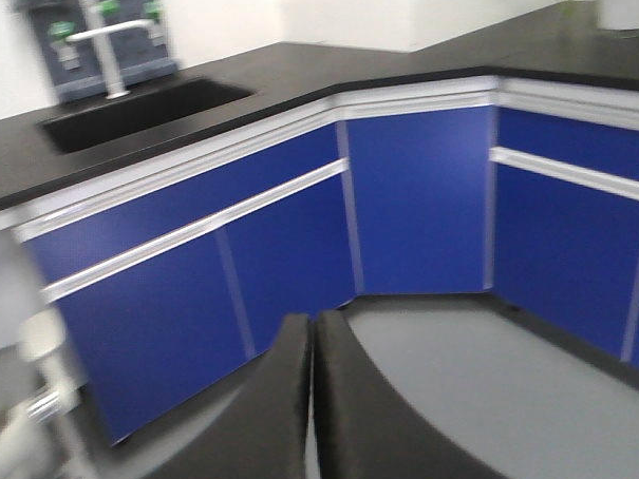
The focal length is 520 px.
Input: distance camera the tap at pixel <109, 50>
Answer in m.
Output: Seen from the camera, the tap at pixel <109, 50> lies at a depth of 1.442 m.
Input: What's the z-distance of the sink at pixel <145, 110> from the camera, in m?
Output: From where the picture was taken, the sink at pixel <145, 110> is about 1.497 m away.
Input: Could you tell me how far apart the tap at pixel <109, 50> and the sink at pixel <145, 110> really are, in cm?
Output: The direct distance between the tap at pixel <109, 50> and the sink at pixel <145, 110> works out to 18.5 cm.
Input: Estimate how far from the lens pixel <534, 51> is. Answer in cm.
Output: From where the picture was taken, pixel <534, 51> is about 128.1 cm away.
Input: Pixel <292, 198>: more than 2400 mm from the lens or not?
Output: no
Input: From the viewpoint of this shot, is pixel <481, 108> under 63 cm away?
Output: no
